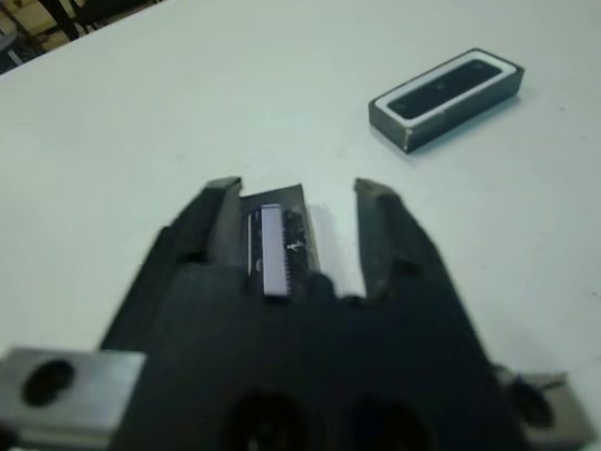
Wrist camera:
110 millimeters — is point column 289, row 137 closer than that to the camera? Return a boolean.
false

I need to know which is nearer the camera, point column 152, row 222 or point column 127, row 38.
point column 152, row 222

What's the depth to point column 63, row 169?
around 319 millimeters

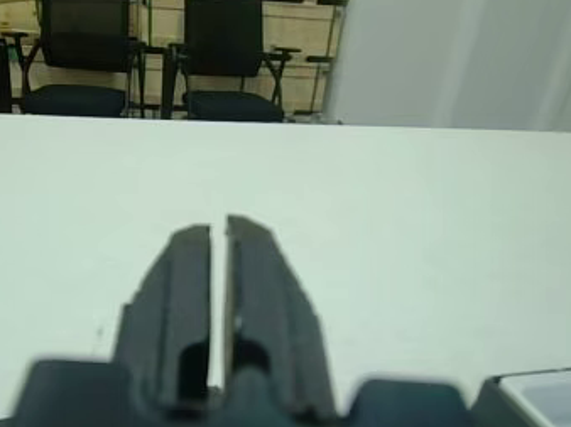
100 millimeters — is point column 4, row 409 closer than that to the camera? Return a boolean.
false

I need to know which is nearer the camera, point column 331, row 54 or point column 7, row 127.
point column 7, row 127

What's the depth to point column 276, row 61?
around 2656 millimeters

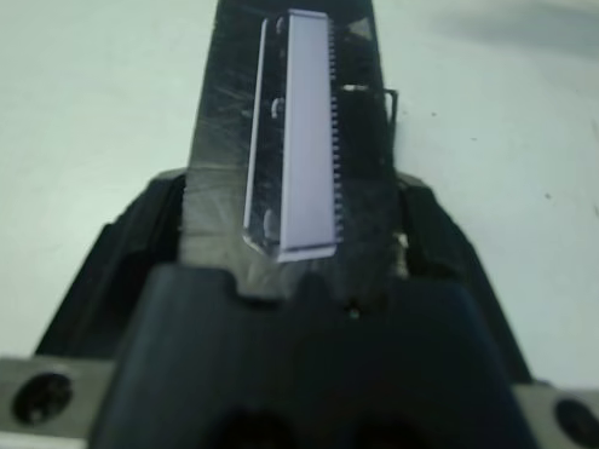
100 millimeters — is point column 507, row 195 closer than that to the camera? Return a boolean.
false

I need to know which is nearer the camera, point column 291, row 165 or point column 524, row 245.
point column 291, row 165

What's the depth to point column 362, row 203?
around 87 millimeters

